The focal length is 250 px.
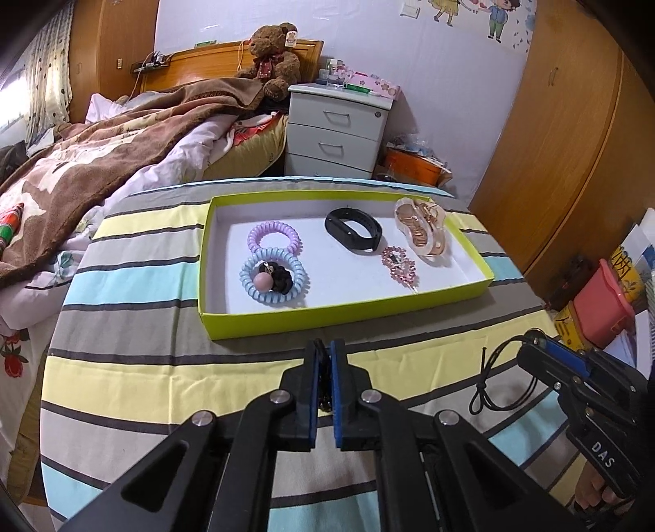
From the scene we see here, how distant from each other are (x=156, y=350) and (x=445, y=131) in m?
1.49

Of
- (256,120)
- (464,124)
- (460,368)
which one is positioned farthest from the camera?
(464,124)

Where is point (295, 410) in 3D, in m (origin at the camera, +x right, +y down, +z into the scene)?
(-0.010, 0.043, 0.077)

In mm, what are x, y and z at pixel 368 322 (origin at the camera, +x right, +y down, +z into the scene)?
(37, 34, 205)

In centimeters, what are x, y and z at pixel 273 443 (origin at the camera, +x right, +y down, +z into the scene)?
(-1.5, 4.9, 6.3)

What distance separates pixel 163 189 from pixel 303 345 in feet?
1.01

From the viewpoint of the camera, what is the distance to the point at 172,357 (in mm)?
155

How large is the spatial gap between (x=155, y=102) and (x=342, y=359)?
1.37 meters

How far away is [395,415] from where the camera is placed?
2.77 inches

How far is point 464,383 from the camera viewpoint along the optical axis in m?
0.18

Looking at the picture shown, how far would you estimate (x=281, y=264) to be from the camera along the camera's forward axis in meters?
0.22

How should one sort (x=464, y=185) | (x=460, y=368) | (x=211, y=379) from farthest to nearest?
(x=464, y=185), (x=460, y=368), (x=211, y=379)

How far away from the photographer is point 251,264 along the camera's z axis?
8.22 inches

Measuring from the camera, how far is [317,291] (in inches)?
8.44

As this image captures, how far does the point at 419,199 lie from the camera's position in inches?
12.09

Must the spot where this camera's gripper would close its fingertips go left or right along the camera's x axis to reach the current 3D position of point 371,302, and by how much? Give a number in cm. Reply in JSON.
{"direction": "right", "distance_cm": 3.4}

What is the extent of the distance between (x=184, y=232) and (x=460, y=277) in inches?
12.44

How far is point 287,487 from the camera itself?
0.11 metres

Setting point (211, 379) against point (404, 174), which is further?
point (404, 174)

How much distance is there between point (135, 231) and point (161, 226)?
3.8cm

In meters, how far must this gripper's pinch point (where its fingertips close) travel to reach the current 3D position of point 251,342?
0.07

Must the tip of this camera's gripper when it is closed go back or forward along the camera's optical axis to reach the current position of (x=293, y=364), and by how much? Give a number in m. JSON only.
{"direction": "forward", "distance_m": 0.041}

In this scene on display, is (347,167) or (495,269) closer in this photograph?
(495,269)

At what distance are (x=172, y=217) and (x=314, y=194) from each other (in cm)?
17.2

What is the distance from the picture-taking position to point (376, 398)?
7.9cm

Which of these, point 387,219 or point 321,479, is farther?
point 387,219

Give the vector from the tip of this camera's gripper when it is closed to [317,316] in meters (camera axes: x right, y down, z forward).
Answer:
(-0.004, -0.011, 0.045)
